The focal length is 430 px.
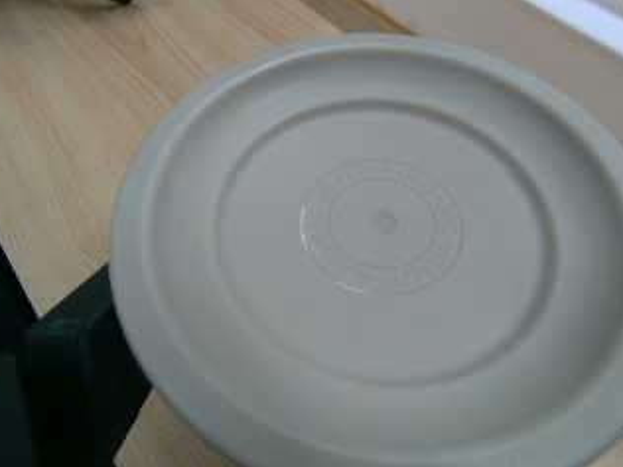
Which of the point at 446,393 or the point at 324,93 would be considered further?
the point at 324,93

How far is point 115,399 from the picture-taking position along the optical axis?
0.235ft

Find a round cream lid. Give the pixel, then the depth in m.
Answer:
[393, 255], 0.076 m

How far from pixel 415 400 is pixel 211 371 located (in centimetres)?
2.9

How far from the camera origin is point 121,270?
0.220ft

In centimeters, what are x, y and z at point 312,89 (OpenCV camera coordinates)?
(0.0, -3.0, 8.9)

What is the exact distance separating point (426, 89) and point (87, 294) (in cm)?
7.5

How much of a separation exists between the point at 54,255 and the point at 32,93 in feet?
0.319

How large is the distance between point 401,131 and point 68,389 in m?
0.074

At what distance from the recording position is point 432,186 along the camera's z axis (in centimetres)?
8.2

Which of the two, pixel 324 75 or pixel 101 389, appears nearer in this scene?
pixel 101 389

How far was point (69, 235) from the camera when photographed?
164mm

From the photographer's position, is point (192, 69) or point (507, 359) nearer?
point (507, 359)

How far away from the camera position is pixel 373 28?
23.6 centimetres

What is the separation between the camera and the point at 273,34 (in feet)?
0.768

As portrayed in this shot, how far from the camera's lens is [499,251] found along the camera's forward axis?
2.96 inches

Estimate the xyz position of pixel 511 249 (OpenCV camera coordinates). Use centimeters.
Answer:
(3.6, 0.3, 7.5)

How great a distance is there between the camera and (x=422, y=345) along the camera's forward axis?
2.63 inches
